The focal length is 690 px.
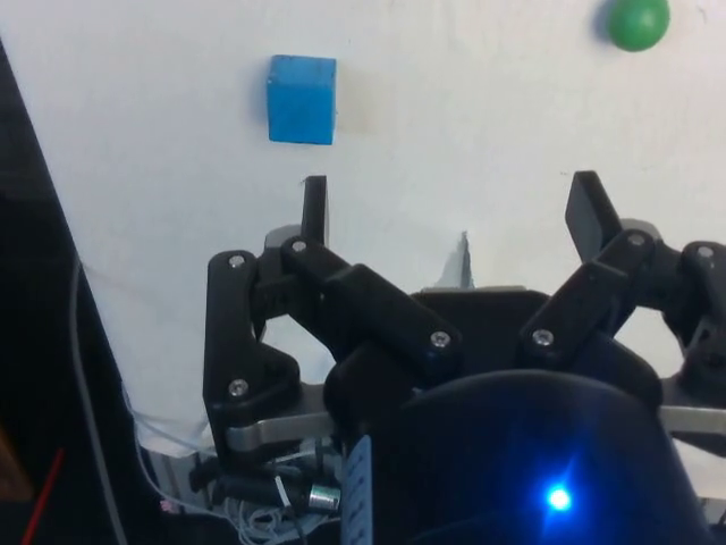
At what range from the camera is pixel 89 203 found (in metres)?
0.65

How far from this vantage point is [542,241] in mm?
657

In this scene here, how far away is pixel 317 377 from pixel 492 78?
39.5 centimetres

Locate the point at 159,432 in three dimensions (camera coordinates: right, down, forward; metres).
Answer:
(-0.254, 0.181, 0.854)

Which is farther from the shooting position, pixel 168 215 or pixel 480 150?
pixel 168 215

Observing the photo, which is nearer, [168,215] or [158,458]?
[168,215]

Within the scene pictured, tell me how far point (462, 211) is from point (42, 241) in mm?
1187

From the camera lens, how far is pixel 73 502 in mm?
1057

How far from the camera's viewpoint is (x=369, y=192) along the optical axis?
0.63 meters

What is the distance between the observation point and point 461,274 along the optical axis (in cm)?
68.3

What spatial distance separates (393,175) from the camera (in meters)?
0.61

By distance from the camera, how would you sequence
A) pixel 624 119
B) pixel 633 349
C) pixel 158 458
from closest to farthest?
pixel 624 119, pixel 633 349, pixel 158 458

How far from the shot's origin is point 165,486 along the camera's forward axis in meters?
0.95

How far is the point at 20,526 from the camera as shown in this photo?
101.6 centimetres

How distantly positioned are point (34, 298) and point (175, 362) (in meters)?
0.78

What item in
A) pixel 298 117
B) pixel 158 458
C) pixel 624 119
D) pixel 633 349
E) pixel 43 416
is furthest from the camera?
pixel 43 416

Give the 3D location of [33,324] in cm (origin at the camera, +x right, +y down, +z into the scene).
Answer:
(-64.2, 7.6, 134.7)

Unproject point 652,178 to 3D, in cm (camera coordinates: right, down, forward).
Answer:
(25.2, -9.3, 61.0)

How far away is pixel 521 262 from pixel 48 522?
2.655 ft

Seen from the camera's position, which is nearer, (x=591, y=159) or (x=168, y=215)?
(x=591, y=159)

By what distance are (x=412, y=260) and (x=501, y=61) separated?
210mm

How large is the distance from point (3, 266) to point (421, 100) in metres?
1.23

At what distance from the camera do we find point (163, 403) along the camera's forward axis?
0.84 m
